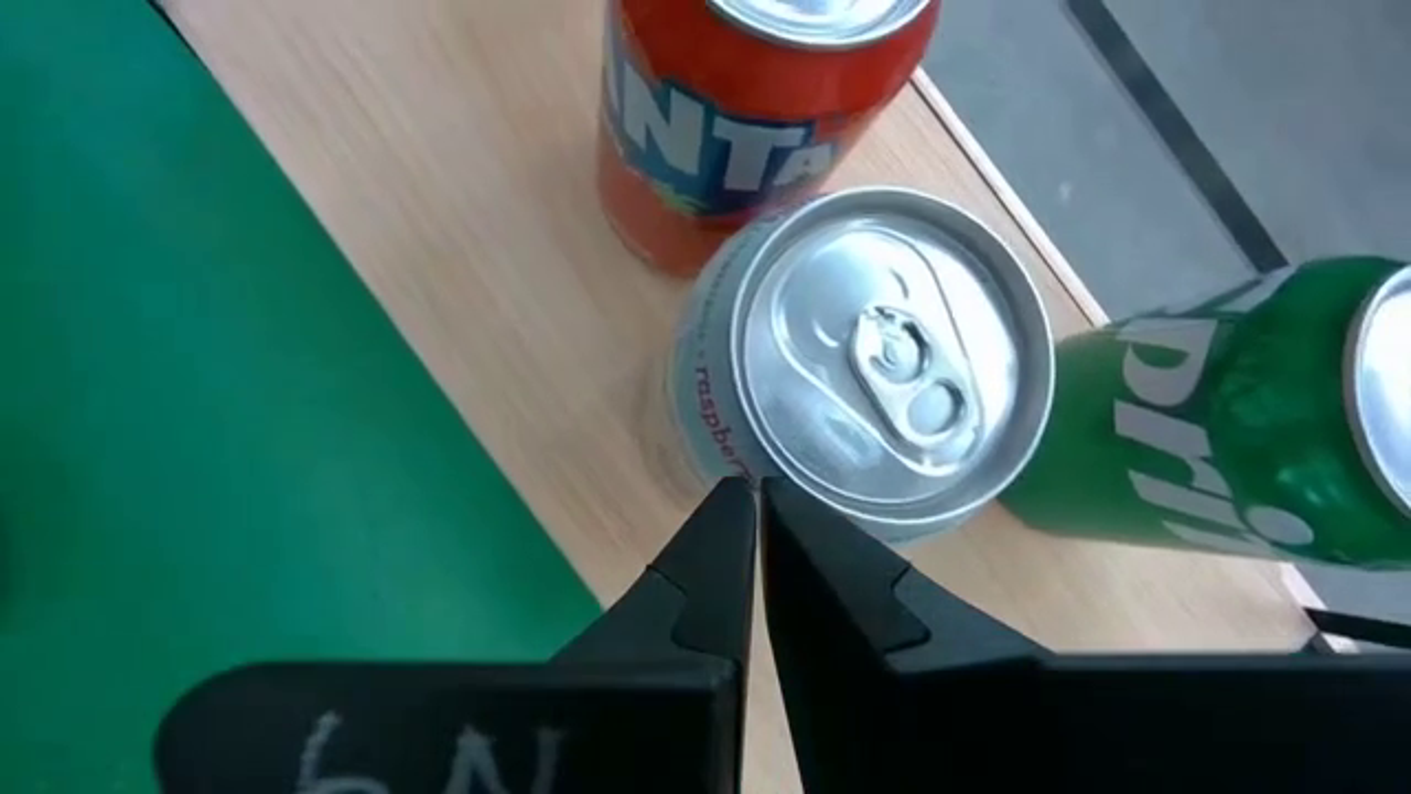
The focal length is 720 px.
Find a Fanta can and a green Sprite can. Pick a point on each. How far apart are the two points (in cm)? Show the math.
Fanta can: pixel (752, 84), depth ≈ 12.6 cm
Green Sprite can: pixel (1226, 442), depth ≈ 14.5 cm
Difference in the image plane ≈ 11.7 cm
Depth difference = 14.5 − 12.6 = 1.9 cm
Straight-line distance = √(difference in the image plane² + depth difference²) = √(11.7² + 1.9²) = 11.9 cm
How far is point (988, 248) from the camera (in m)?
0.123
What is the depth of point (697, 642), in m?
0.060
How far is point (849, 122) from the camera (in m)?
0.136
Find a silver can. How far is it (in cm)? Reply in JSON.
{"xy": [860, 365], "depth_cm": 11.3}
